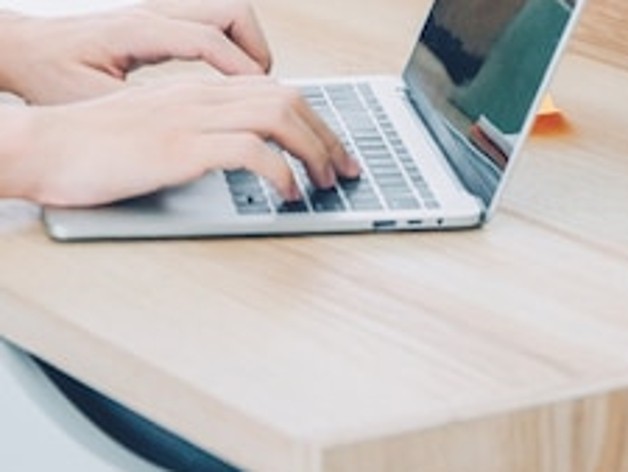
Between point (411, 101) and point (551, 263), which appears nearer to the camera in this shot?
point (551, 263)

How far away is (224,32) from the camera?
145cm

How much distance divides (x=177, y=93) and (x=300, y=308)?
0.54ft

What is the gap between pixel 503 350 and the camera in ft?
3.34

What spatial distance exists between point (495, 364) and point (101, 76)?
1.53 feet

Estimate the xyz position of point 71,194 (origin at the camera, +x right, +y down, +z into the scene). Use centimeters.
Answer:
(-11, -2, 117)

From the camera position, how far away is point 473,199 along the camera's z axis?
1214 millimetres

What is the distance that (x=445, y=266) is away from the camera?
3.73 feet

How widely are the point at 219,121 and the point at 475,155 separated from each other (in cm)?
15

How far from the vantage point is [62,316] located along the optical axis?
1.05m

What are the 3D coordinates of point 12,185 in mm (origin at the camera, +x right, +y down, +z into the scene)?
(-141, -24, 1159)

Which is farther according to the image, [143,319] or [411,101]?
[411,101]

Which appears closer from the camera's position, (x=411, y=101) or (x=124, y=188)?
(x=124, y=188)

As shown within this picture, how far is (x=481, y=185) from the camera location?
1.22 metres

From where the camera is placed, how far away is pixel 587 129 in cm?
138

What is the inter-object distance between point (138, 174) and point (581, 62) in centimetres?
46

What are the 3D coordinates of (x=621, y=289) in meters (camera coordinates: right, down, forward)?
(0.14, 0.02, 1.10)

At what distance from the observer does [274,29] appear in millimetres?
1601

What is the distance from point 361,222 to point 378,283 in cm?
8

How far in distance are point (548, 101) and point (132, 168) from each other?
33 centimetres

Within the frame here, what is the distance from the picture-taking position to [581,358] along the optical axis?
1007 millimetres

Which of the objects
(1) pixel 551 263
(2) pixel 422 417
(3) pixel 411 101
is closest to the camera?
(2) pixel 422 417

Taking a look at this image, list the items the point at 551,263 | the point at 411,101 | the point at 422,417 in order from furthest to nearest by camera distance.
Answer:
the point at 411,101
the point at 551,263
the point at 422,417
